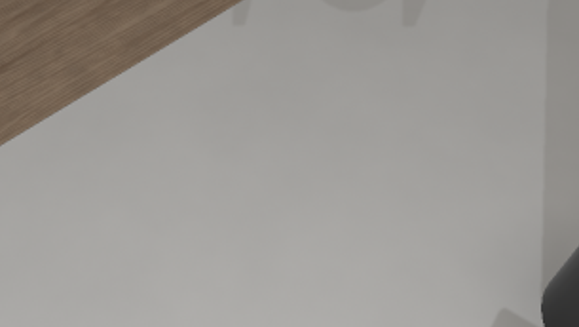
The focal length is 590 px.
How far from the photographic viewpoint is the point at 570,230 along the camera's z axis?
1.095ft

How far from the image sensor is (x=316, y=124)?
0.356 metres

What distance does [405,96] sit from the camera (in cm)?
37.2

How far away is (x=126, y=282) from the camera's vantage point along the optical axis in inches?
11.56

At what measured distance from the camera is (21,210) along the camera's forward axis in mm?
309

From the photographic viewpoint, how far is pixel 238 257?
12.09 inches

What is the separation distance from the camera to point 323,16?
402 mm
